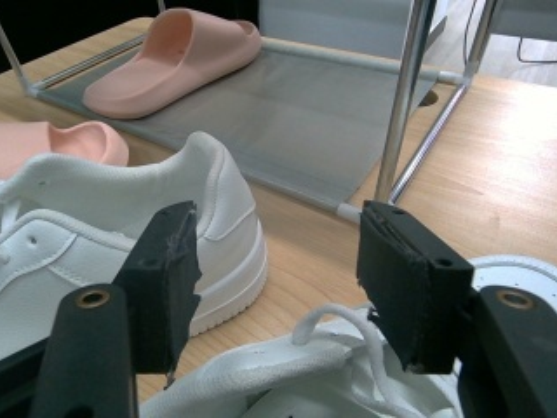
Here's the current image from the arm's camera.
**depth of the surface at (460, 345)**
That's 3.0 inches.

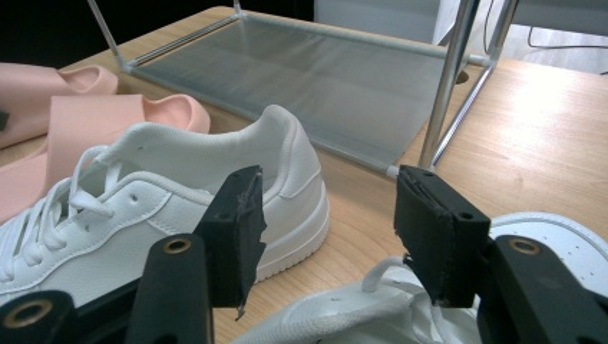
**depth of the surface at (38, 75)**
That's 14.4 inches.

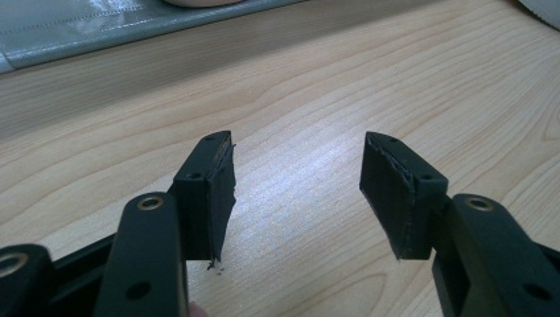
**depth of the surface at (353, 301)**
That's 5.2 inches.

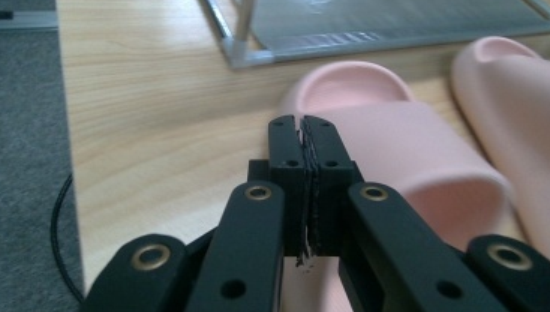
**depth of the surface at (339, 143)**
That's 3.8 inches.

